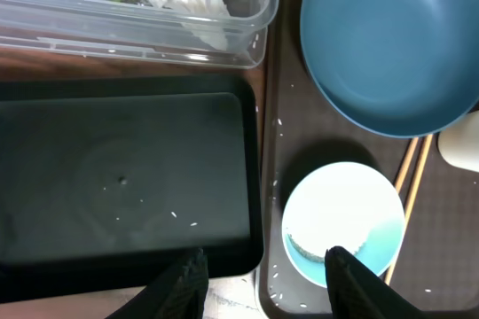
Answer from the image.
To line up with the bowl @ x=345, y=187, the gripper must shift right.
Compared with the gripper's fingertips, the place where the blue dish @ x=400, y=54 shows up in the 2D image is higher.
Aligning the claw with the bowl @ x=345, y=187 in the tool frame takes 9 cm right and 8 cm down.
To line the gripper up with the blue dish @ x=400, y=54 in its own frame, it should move 15 cm right and 4 cm up.
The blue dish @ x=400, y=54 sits 31 cm from the gripper's fingertips.
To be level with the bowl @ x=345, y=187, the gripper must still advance 19 cm.
